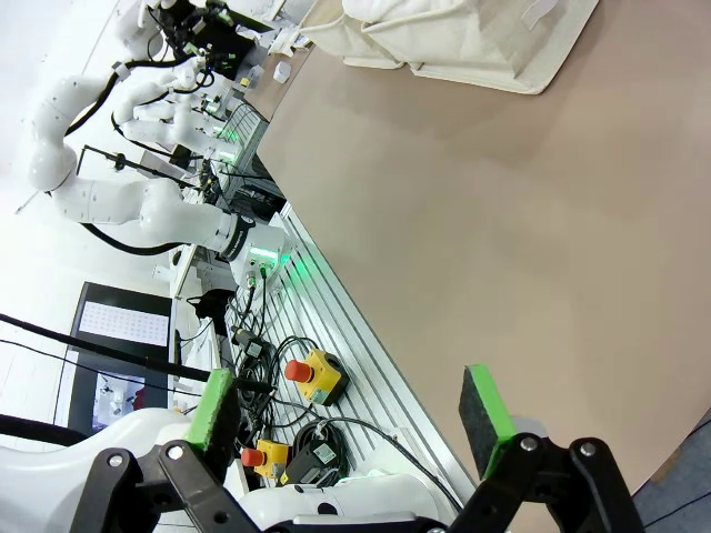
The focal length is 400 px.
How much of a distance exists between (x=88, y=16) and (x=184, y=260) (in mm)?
3794

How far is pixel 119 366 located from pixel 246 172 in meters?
1.243

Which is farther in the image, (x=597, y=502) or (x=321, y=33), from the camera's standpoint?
(x=321, y=33)

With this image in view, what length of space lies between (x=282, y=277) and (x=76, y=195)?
0.563 meters

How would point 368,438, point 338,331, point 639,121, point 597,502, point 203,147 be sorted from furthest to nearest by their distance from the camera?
point 203,147, point 338,331, point 368,438, point 639,121, point 597,502

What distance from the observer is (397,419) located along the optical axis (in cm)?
59.2

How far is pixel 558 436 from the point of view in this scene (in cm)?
26.2

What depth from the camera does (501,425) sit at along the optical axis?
0.099 m

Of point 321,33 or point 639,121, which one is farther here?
point 321,33

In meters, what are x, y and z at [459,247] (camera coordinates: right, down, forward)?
(0.106, -0.029, 0.407)

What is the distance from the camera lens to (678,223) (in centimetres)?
23.1

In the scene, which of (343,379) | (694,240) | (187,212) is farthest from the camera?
(187,212)

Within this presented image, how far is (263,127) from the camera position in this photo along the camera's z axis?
189.9cm

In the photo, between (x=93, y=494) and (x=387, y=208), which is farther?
(x=387, y=208)

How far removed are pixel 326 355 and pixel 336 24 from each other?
58.2 cm

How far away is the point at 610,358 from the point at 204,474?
0.279 metres

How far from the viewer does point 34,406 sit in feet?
7.117

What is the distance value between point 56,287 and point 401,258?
390.6 centimetres

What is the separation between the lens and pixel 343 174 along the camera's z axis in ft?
2.138

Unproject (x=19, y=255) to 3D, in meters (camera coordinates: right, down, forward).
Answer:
(-3.424, -0.197, 3.059)

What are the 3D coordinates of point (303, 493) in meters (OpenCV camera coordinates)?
(-0.062, 0.255, 0.422)

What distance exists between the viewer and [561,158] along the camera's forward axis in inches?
13.15

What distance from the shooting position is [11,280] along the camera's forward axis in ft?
9.176
